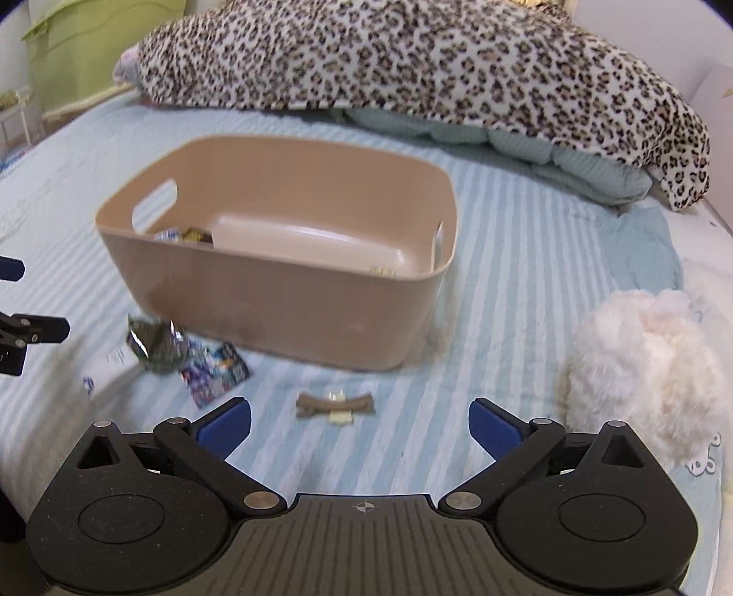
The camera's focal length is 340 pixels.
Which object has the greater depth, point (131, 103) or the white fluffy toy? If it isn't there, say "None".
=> point (131, 103)
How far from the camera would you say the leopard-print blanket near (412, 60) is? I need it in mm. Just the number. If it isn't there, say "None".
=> 489
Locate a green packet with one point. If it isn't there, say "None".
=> (158, 349)
